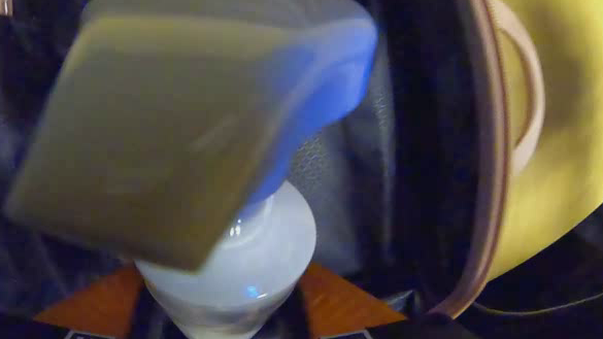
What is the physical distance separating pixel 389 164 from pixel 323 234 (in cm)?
6.5

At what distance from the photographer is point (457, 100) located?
151mm

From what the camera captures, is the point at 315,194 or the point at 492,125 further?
the point at 315,194

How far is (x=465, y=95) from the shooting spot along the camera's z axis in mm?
144

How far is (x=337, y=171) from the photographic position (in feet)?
0.67

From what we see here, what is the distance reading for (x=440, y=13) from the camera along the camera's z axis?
0.14 meters

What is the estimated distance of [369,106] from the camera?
197 mm

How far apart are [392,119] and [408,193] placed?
5.5 cm

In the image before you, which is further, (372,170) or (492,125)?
(372,170)

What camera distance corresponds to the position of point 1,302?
131mm

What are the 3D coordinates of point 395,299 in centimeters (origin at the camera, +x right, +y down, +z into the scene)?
(7.0, 10.4, 21.0)

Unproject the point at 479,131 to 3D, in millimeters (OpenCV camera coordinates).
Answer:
(87, -16, 142)

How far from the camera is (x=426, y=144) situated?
0.615 feet

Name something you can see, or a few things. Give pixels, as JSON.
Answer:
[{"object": "bottle", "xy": [233, 267]}]

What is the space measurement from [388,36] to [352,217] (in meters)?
0.13

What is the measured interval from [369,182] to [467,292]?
10.5 centimetres

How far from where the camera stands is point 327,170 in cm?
20.3

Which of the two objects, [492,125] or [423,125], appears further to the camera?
[423,125]
